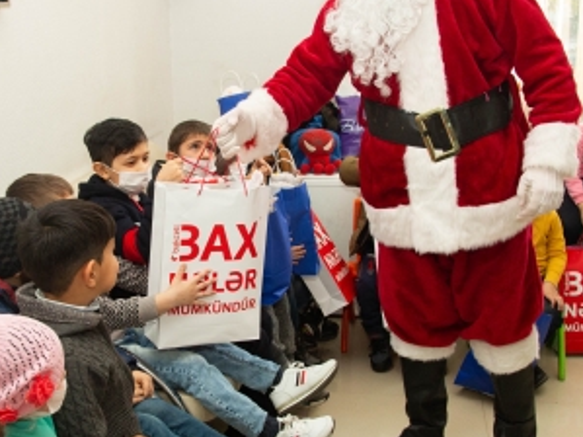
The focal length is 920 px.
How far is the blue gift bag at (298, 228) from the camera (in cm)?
311.1
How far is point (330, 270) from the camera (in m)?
3.27
